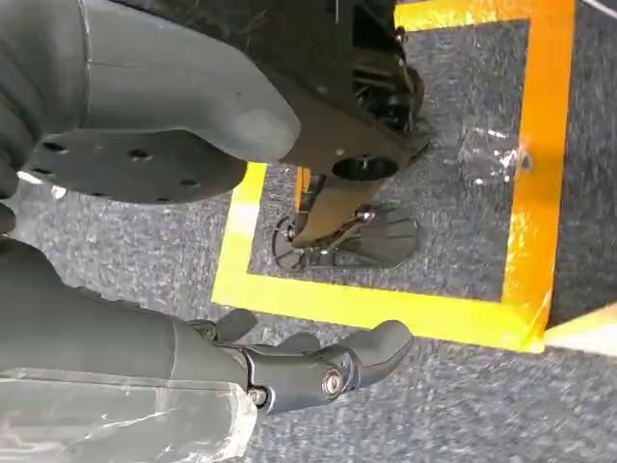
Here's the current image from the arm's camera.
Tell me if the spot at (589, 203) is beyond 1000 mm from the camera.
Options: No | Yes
No
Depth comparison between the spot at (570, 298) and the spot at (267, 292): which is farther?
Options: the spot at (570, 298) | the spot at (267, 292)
the spot at (267, 292)
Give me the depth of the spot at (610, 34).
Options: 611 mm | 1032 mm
611 mm
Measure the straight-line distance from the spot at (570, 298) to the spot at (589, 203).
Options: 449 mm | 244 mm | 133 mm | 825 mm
133 mm
